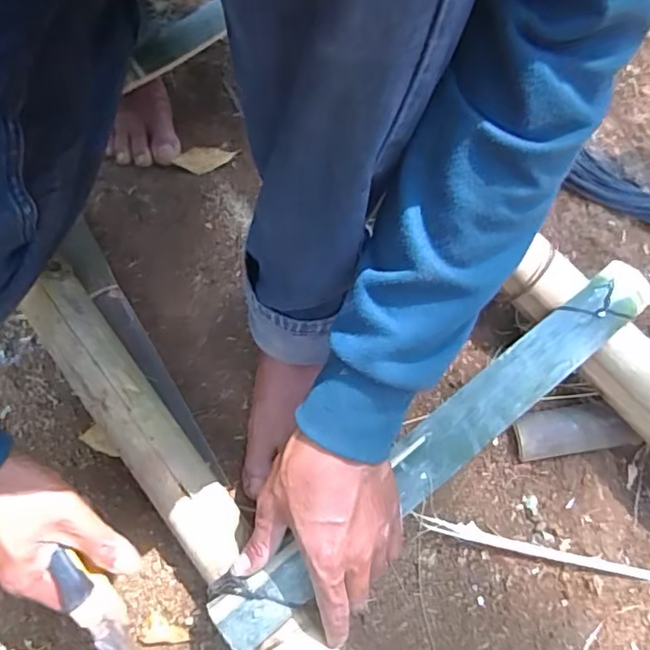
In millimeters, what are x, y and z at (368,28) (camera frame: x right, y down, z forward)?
(15, -104, 229)

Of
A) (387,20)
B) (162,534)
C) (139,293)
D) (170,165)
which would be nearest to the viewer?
(387,20)

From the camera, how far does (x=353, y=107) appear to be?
0.844 feet

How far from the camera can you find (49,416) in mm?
497

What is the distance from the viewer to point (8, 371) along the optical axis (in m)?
0.521

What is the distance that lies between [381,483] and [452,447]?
0.076 metres

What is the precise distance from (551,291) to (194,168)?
37.2cm

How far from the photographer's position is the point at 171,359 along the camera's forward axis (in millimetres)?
522

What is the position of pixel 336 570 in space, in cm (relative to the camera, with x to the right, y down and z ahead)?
(0.7, 15.3, 33.5)

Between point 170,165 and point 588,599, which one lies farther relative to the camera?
point 170,165

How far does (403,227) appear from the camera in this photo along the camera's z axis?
0.306 meters

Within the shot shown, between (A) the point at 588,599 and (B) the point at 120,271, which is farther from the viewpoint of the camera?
(B) the point at 120,271

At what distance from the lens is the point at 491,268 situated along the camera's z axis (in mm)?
311

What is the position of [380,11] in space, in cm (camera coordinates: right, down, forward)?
(1.9, -10.8, 22.5)

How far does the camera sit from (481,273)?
1.019 feet

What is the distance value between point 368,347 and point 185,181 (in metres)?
0.375

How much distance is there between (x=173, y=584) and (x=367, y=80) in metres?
0.372

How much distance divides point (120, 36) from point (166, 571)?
0.444 metres

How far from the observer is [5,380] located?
516 mm

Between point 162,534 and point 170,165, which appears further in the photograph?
point 170,165

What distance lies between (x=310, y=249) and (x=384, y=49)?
0.115 m

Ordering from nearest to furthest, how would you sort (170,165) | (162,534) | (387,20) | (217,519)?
(387,20) < (217,519) < (162,534) < (170,165)

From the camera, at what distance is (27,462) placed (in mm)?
335
